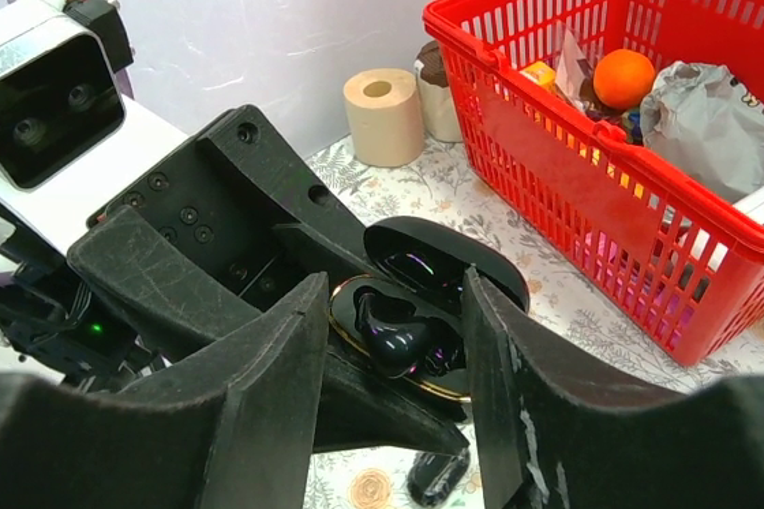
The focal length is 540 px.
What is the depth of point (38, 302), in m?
0.271
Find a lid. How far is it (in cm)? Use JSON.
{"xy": [422, 254], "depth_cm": 15.2}
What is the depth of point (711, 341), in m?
0.467
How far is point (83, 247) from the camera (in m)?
0.149
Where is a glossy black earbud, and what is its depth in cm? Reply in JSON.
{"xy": [407, 343], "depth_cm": 14.2}
